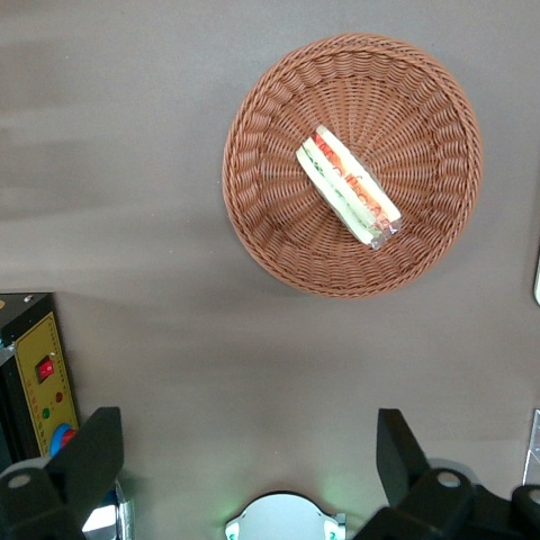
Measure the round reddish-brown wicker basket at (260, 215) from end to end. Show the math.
Actual size ≈ 29.1 cm
Opposite edges: (352, 34), (352, 297)
Apparent size = 297 − 34 = 263 px
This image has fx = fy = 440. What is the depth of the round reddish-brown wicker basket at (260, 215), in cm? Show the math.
Depth = focal length × actual size / apparent size = 440 × 29.1 / 263 = 48.7 cm
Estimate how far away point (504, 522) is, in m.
0.097
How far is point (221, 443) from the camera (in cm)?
68.0
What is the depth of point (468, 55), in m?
0.503
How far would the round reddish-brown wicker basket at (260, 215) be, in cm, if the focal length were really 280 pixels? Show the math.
Depth = focal length × actual size / apparent size = 280 × 29.1 / 263 = 31.0 cm
